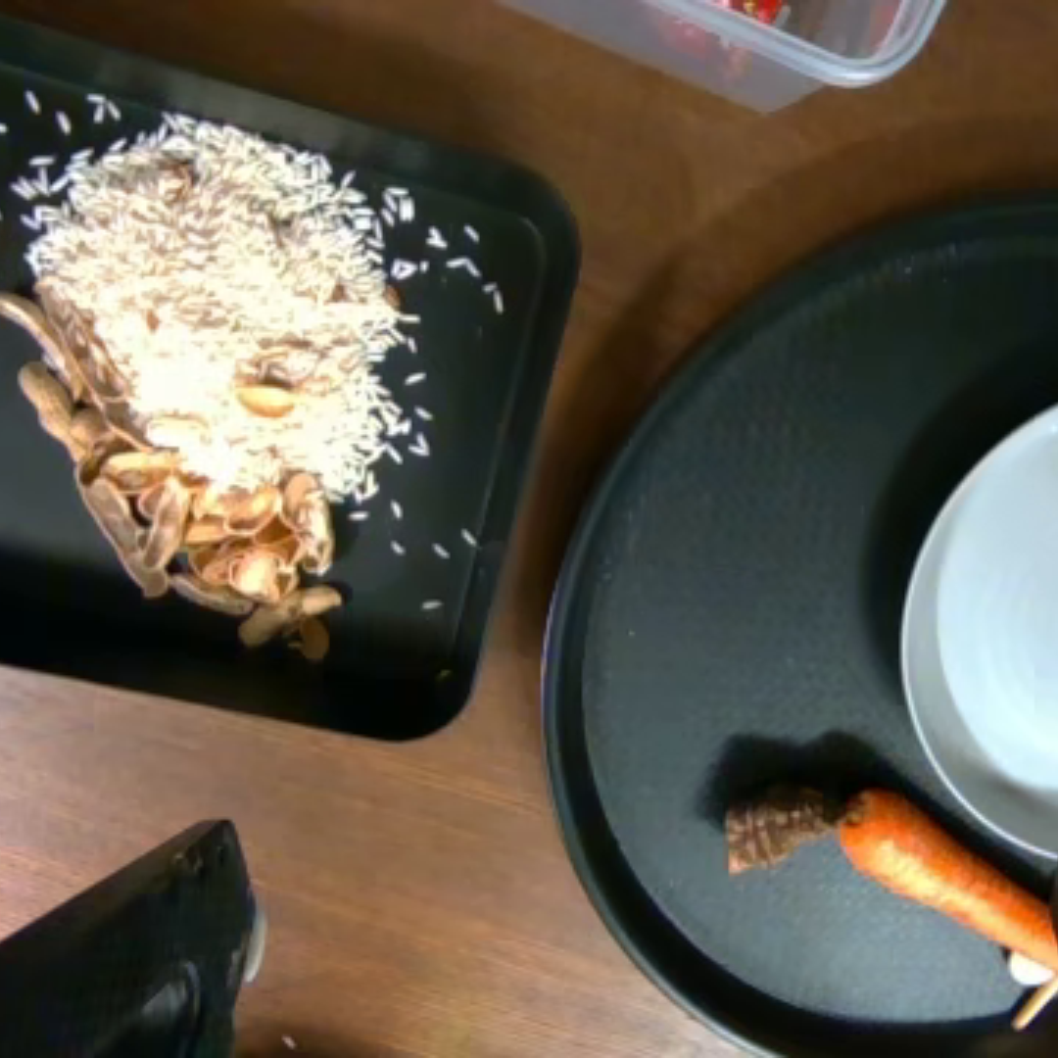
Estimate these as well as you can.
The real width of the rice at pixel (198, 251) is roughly 8.6 cm.
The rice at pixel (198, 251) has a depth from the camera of 30.1 cm.
